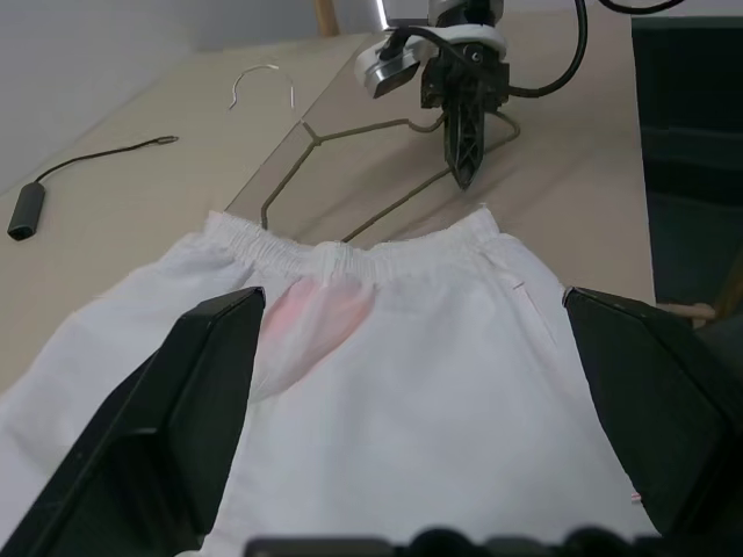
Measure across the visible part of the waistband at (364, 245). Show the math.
True size ~ 22.5 cm
Edges: (223, 248), (483, 243)
Apparent size = sqrt((483 - 223)**2 + (248 - 243)**2) = 260 px
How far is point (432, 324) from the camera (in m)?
0.30
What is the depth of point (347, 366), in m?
0.29
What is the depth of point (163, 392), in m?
0.06
